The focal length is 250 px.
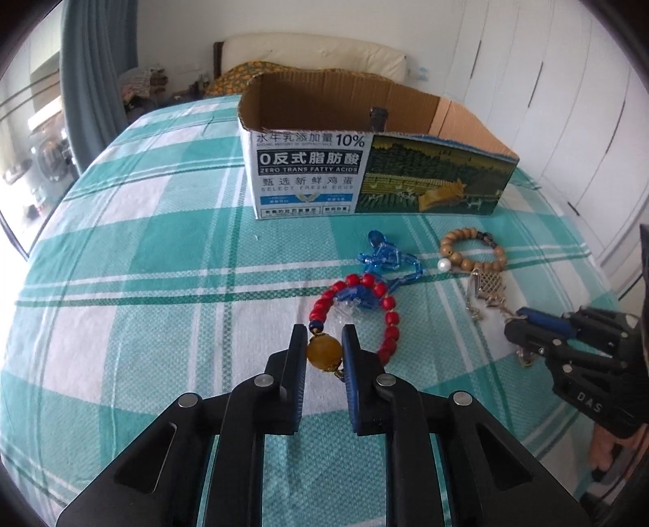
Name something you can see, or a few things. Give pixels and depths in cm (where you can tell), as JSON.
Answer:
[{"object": "big amber bead", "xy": [323, 354], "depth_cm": 11.1}, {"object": "red bead bracelet", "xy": [392, 320]}, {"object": "blue plastic chain", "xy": [385, 256]}, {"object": "open printed cardboard box", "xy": [308, 174], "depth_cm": 17.9}]

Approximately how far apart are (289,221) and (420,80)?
112.43 inches

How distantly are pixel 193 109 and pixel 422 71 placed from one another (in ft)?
8.62

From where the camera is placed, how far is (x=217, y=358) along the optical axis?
0.13 m

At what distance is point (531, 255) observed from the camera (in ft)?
0.73

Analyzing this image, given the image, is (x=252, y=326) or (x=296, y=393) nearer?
(x=296, y=393)

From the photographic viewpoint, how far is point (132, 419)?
0.311ft

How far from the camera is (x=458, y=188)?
0.695 feet

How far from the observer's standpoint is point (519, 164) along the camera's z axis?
1.47 meters

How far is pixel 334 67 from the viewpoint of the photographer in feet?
5.40

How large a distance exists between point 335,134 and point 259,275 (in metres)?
0.11

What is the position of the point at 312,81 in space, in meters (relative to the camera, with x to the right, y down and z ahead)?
(-0.014, -0.250, 0.267)

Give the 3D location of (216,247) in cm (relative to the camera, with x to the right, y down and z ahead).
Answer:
(-8.2, -1.7, 18.3)

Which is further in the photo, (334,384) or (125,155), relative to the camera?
(125,155)

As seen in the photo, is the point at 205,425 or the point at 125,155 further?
the point at 125,155

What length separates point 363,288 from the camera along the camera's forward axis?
15.4 cm

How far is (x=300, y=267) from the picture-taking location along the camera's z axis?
0.18 m

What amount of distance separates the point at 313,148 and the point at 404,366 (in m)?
0.16
